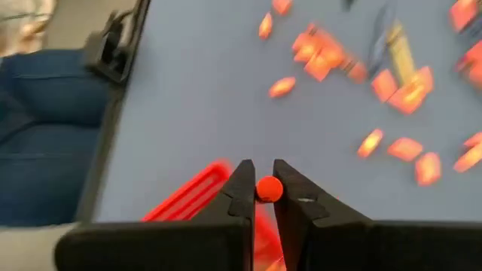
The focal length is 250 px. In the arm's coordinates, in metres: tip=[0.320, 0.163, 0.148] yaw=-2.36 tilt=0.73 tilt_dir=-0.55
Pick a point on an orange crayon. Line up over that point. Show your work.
Orange crayon: pixel (269, 187)
Where the gripper would land: (281, 201)
Error right in the picture ≈ 0.004 m
Error up in the picture ≈ -0.008 m (measured parallel to the ground, though from here the point appears above the landing spot)
Picture right, in the arm's axes = (cos(yaw), sin(yaw)) = (cos(-2.36), sin(-2.36)) = (-0.710, -0.704)
Picture up, in the arm's axes = (-sin(yaw), cos(yaw)) = (0.704, -0.710)
Move = error right × picture right + error up × picture up = 0.004 × (-0.710, -0.704) + (-0.008) × (0.704, -0.710) = (-0.008, 0.003) m
Target = tip + move = (0.320, 0.163) + (-0.008, 0.003) = (0.312, 0.166) m
Length of the move = √((-0.008)² + 0.003²) = 0.009 m
Lined up already (within 0.02 m)? 0.009 < 0.02, so yes
